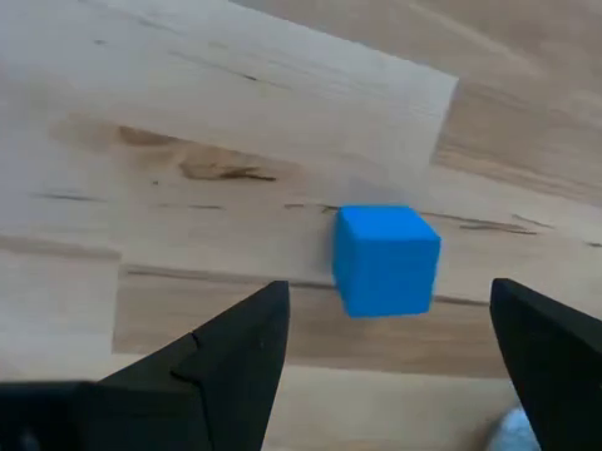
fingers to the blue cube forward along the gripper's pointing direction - 2.7 cm
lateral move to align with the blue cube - 0.1 cm to the left
